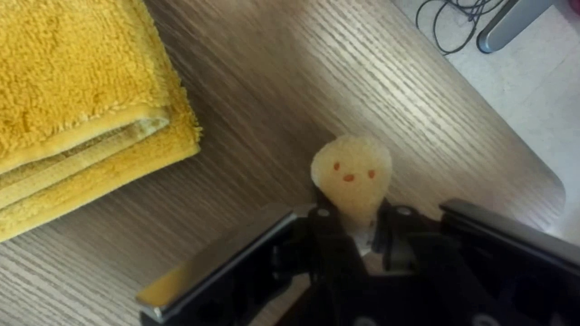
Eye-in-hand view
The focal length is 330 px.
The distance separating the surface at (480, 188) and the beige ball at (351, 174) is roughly 4.0 in.
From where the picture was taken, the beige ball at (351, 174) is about 5.8 in away.
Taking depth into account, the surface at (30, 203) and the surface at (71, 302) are 2.4 in apart.
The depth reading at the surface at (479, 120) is 7.5 in.
